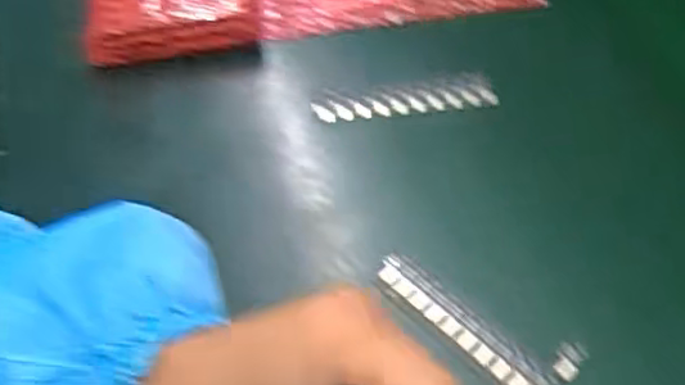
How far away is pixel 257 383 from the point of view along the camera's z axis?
0.25 metres

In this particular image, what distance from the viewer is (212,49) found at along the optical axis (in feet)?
1.62

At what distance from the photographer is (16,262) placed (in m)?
0.28

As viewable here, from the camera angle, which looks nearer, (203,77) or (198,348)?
(198,348)

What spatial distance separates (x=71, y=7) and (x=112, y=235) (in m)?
0.42

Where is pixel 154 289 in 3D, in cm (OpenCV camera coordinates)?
(-6.6, 3.5, 29.6)

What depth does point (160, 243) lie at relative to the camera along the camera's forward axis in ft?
1.01

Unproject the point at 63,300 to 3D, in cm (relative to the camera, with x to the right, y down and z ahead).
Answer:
(-9.2, 3.7, 28.2)

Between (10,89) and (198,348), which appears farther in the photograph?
(10,89)

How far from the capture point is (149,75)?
0.50 metres

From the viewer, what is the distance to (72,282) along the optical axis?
0.29 metres

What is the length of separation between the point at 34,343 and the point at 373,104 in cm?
23.5

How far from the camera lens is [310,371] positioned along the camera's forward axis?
24.8 cm

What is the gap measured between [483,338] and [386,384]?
117mm

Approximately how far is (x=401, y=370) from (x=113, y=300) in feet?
0.35

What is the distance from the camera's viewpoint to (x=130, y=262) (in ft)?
0.98

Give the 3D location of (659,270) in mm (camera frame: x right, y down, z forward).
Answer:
(241, 59, 584)

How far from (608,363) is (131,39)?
407mm

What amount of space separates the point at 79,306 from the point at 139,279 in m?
0.02

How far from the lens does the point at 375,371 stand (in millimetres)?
246
